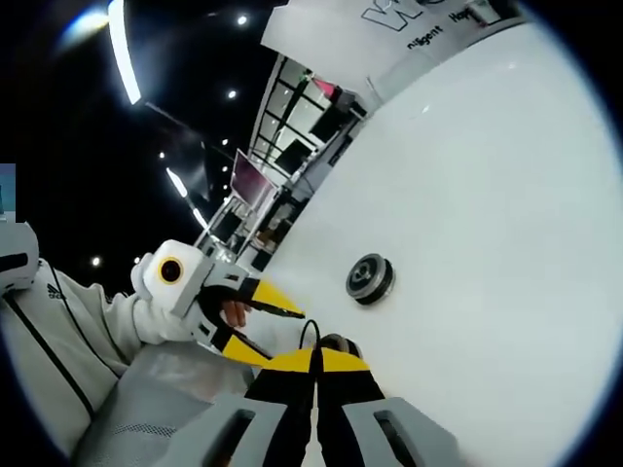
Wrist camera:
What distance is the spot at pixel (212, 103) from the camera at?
224.9 centimeters
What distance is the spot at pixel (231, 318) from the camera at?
21.5 centimeters
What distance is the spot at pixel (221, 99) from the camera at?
230.8 centimeters
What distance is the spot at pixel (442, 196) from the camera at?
16.0 centimeters
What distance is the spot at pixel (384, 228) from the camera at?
21.6 centimeters
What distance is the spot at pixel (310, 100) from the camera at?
273.4 centimeters
